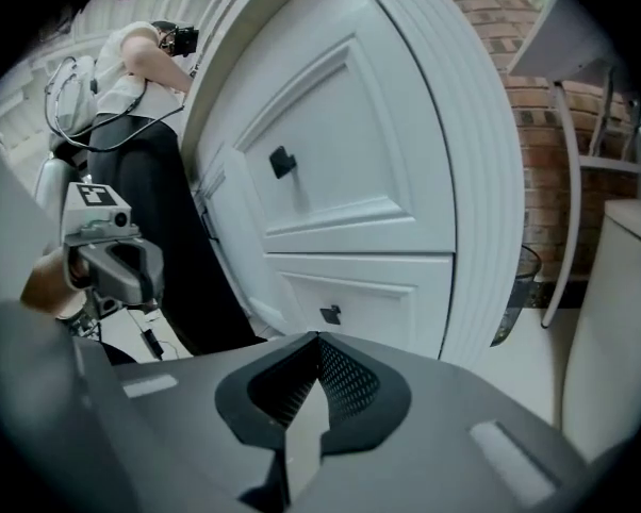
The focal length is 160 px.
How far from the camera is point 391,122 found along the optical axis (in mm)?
101

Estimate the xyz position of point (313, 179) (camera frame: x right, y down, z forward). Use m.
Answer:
(-0.008, -0.090, 0.177)

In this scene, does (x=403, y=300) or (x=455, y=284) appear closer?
(x=455, y=284)

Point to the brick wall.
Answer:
[515, 52]

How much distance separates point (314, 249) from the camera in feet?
0.737

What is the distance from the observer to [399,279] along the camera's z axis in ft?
0.524

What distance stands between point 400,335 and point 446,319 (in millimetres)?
72

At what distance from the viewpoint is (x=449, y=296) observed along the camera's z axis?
130 millimetres

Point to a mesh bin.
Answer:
[521,280]

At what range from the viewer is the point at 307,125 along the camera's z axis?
0.483 ft

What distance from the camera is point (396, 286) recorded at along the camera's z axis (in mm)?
167

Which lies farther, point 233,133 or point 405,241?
point 233,133

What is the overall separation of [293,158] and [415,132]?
0.125 m

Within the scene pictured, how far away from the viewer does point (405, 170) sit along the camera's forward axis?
114 mm

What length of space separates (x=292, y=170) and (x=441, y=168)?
163mm

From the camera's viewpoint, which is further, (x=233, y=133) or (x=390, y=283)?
(x=233, y=133)

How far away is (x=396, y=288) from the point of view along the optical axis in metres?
0.168

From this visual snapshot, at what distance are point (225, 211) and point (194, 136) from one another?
22.5 cm

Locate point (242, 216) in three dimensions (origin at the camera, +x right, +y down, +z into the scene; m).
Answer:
(-0.171, -0.087, 0.327)
